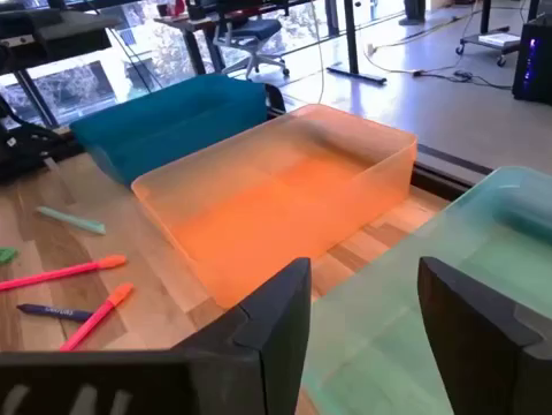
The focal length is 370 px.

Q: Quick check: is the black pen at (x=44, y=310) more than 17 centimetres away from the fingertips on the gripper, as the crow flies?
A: yes
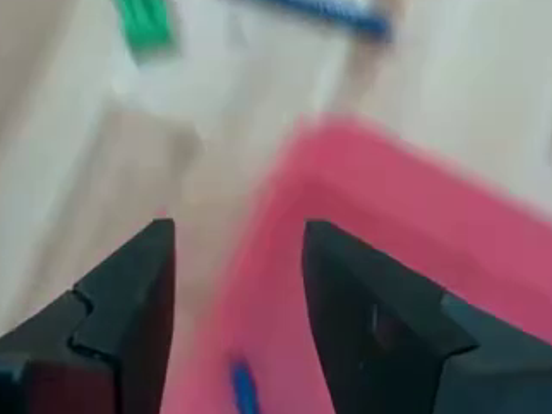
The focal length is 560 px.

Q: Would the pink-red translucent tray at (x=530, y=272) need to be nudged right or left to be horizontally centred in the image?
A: left
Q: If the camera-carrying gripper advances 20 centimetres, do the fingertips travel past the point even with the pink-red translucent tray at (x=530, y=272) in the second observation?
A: yes
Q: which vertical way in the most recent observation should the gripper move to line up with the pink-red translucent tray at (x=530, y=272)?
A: down
